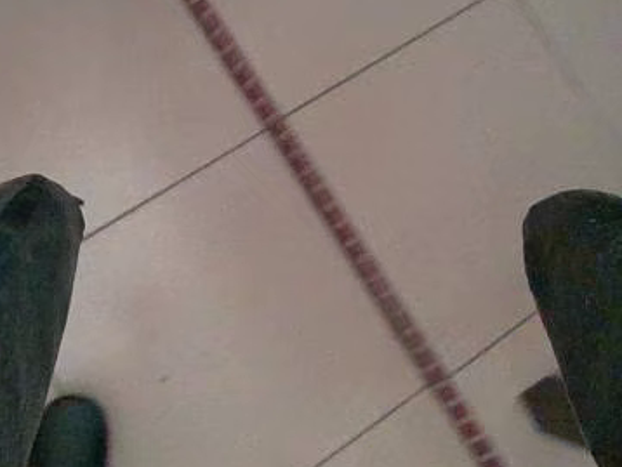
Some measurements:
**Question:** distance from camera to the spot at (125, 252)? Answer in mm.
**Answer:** 653 millimetres

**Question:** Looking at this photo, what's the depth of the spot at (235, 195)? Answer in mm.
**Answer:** 684 millimetres

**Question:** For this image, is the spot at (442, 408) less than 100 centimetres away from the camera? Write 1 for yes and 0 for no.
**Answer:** 1

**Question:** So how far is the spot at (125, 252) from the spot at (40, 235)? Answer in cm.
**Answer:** 59.1 centimetres

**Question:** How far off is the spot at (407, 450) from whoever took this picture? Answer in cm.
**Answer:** 70.7 centimetres

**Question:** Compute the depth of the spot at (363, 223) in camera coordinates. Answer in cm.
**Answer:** 72.0 centimetres

